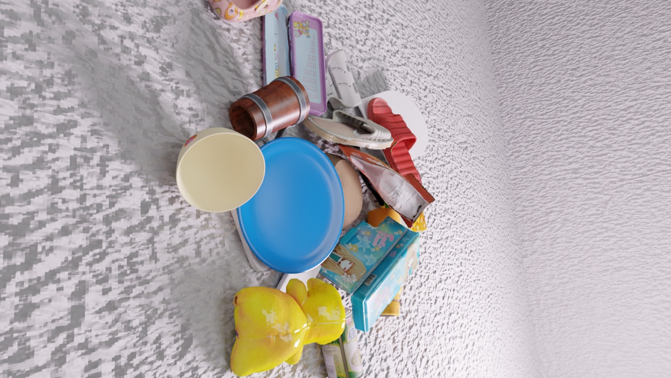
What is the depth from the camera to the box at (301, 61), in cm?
91.9
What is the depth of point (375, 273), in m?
0.910
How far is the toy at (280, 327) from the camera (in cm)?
72.4
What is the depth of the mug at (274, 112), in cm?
78.6
